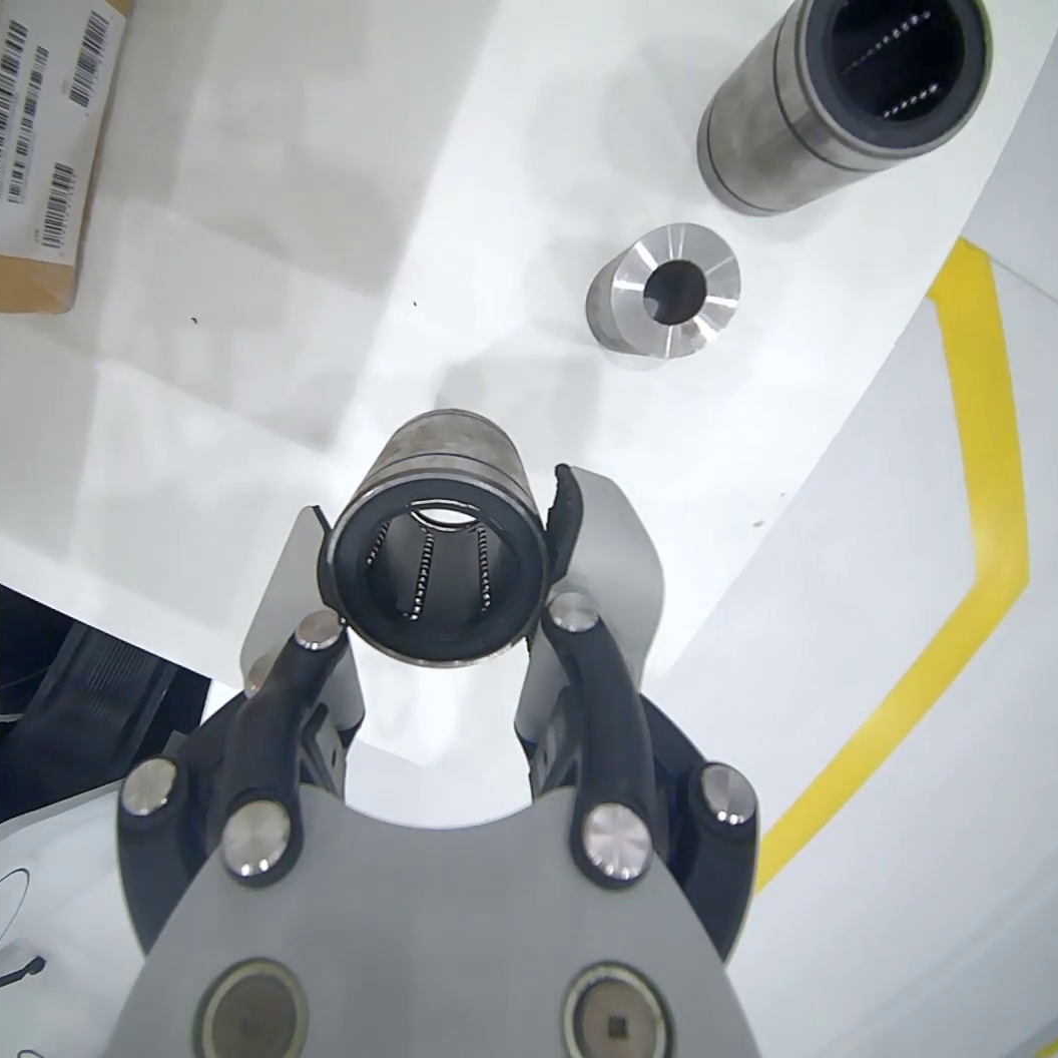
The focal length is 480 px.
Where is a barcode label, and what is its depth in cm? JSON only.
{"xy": [35, 131], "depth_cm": 15.5}
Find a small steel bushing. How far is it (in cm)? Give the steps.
Location: (661, 291)
Opposite edges: (629, 249), (704, 346)
Size in pixels = √((704 − 629)² + (346 − 249)²) = 123 px
Physical size ≈ 3.7 cm
Distance = focal length × physical size / size in pixels = 480 × 3.7 / 123 = 14.4 cm
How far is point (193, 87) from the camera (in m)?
0.18
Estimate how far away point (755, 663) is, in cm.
87.5
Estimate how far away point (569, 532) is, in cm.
10.2
